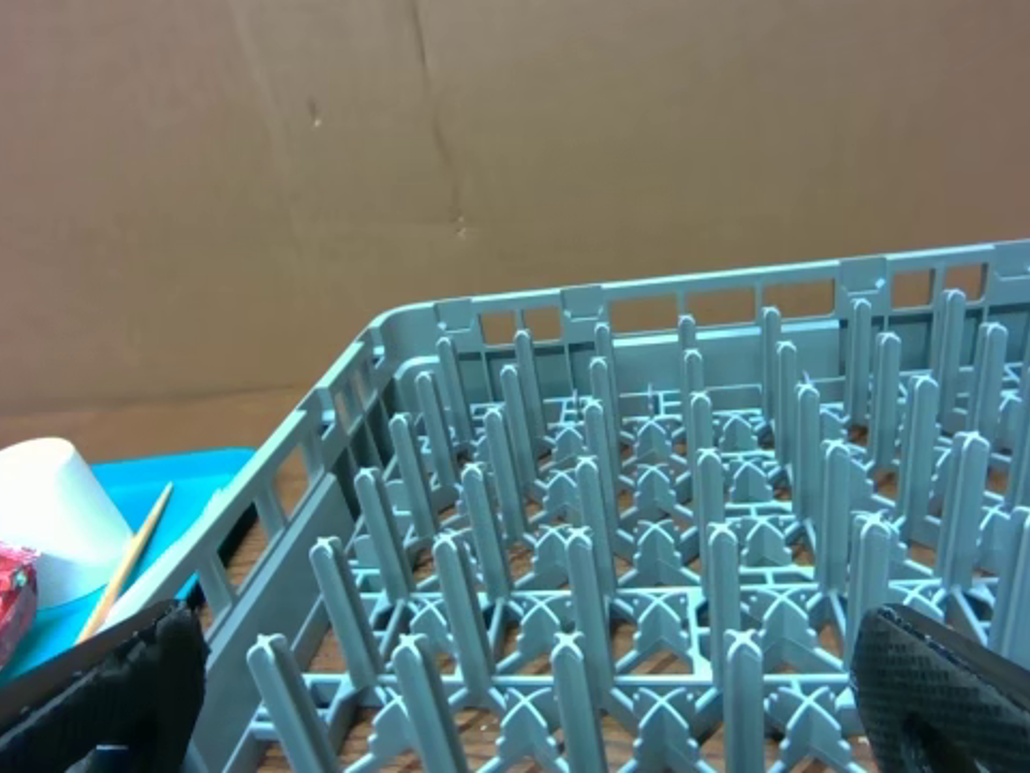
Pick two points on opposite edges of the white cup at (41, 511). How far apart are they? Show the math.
Real span ≈ 9.9 cm
Edges: (1, 451), (93, 588)
Span in pixels = √((93 - 1)² + (588 - 451)²) = 165 px
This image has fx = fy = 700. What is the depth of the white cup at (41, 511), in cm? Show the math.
Distance = focal length × real span / span in pixels = 700 × 9.9 / 165 = 42.0 cm
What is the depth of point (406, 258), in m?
0.605
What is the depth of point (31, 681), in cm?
6.8
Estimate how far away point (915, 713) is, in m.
0.081
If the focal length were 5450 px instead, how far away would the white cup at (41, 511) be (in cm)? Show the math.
Distance = focal length × real span / span in pixels = 5450 × 9.9 / 165 = 327.0 cm
